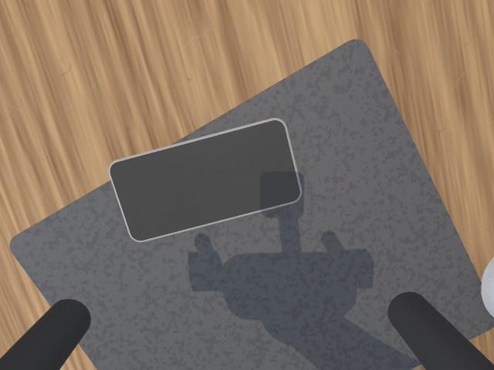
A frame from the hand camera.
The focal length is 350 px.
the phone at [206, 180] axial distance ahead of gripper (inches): 8
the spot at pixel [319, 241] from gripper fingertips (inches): 9
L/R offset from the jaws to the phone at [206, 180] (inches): left: 1
